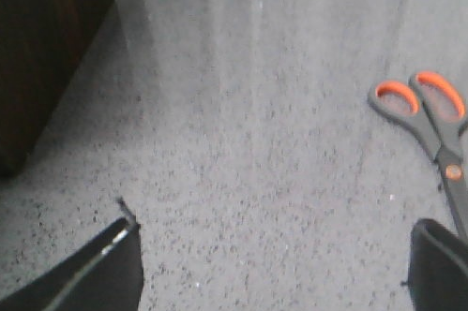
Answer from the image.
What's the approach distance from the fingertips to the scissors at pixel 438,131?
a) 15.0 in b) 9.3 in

b

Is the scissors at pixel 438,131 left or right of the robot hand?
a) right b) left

a

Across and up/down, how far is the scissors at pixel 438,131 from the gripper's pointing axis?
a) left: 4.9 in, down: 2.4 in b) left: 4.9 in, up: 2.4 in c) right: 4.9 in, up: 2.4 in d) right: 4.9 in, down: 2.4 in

d

